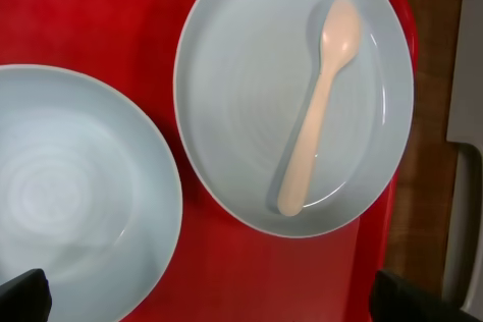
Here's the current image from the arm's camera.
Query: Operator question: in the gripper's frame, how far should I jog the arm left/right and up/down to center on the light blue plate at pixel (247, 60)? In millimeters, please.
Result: 23 millimeters to the right / 42 millimeters up
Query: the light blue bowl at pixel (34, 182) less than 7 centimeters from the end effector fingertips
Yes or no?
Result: no
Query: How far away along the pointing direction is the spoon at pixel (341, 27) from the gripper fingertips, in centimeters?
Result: approx. 18.0 centimeters
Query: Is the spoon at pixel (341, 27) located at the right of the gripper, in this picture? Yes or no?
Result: yes
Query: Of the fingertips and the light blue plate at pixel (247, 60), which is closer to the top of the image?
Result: the light blue plate at pixel (247, 60)
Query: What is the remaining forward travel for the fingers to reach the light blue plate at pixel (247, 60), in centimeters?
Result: approx. 15.1 centimeters
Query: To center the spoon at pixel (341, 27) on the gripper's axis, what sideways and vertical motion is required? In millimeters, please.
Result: 91 millimeters to the right / 61 millimeters up
